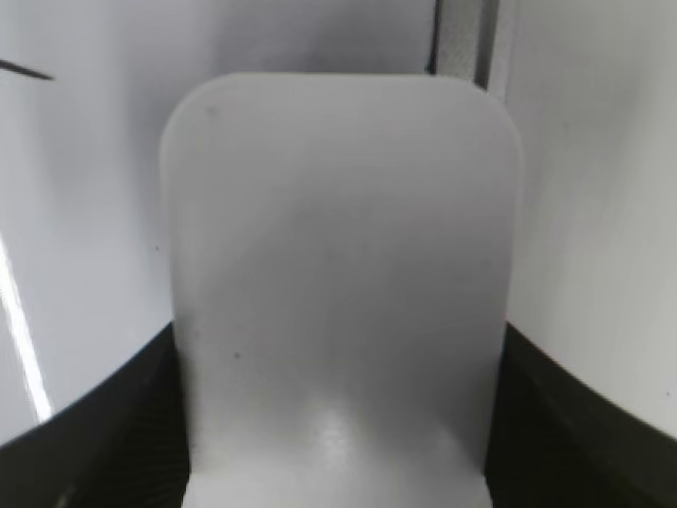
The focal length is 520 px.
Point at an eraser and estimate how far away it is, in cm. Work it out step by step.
Location: (339, 276)
Opposite edges: (172, 291), (507, 291)
Apparent span = 507 - 172 = 335 px
Physical span: about 5.9 cm
Distance from the camera = focal length * physical span / apparent span = 520 * 5.9 / 335 = 9.2 cm
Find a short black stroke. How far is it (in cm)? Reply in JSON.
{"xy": [26, 71], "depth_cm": 13.2}
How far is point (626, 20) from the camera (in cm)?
13.4
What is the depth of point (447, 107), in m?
0.08
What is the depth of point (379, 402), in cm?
9.6
